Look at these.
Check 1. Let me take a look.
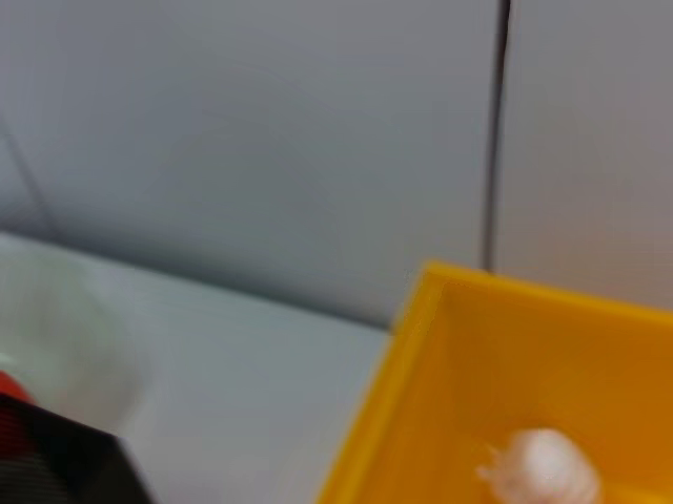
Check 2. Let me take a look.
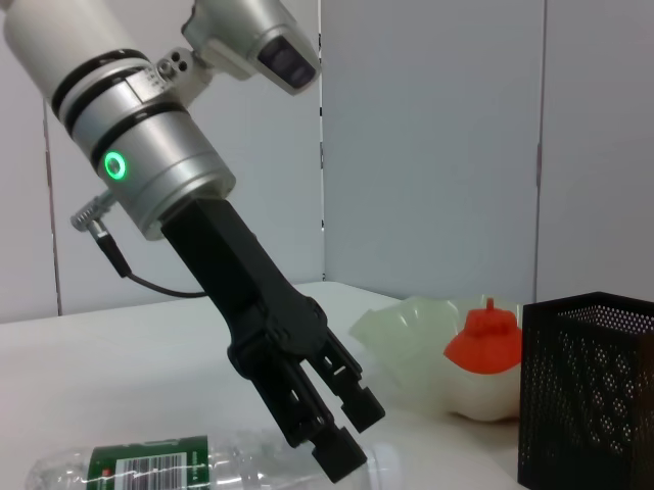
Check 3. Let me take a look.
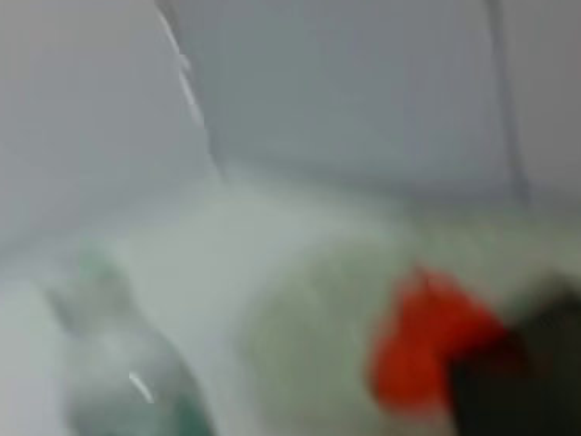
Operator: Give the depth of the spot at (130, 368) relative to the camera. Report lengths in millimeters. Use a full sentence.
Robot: From where the picture was taken, the spot at (130, 368) is about 388 mm away.
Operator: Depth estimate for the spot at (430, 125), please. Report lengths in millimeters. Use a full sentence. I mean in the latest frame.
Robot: The distance from the camera to the spot at (430, 125) is 770 mm.
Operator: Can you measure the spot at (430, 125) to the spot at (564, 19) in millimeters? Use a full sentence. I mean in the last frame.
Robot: Measured in 3D, the distance from the spot at (430, 125) to the spot at (564, 19) is 157 mm.
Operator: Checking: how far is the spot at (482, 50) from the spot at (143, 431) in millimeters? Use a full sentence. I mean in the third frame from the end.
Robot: A straight line from the spot at (482, 50) to the spot at (143, 431) would be 304 mm long.
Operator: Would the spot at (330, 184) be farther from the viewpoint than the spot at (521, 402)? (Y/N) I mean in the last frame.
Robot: Y
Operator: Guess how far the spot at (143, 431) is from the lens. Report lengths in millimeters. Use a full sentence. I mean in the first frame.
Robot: The spot at (143, 431) appears at a camera distance of 402 mm.
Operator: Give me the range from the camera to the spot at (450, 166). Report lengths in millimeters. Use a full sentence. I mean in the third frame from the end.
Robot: The spot at (450, 166) appears at a camera distance of 402 mm.
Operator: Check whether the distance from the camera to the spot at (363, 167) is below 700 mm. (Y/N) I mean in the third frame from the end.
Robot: Y
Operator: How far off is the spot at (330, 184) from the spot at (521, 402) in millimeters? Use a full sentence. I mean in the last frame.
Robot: The distance of the spot at (521, 402) from the spot at (330, 184) is about 568 mm.
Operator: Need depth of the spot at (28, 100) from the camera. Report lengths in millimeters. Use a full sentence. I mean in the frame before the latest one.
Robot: The z-distance from the camera to the spot at (28, 100) is 758 mm.
